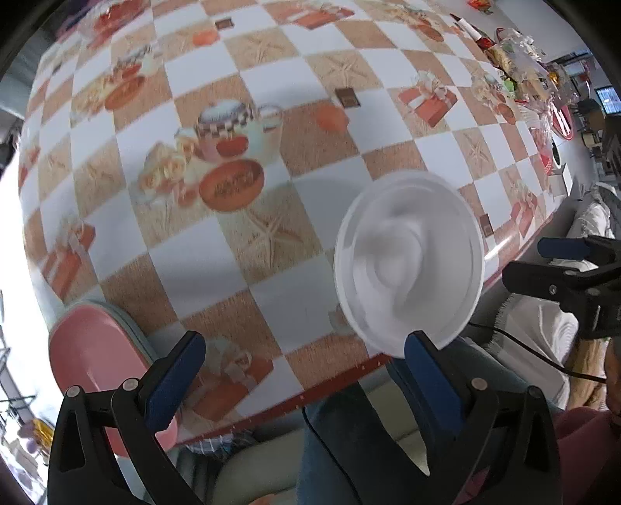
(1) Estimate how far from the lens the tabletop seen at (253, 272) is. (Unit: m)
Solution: It's 0.172 m away.
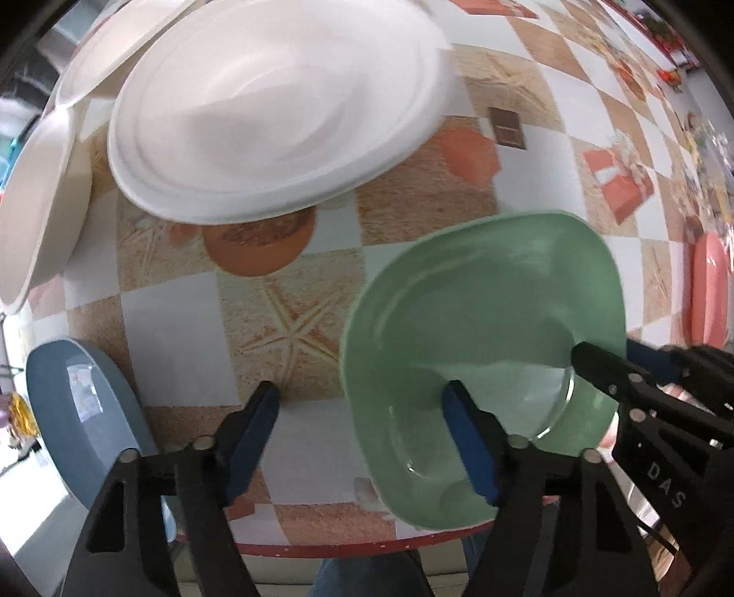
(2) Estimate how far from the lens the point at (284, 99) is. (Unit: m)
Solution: It's 0.088 m away.
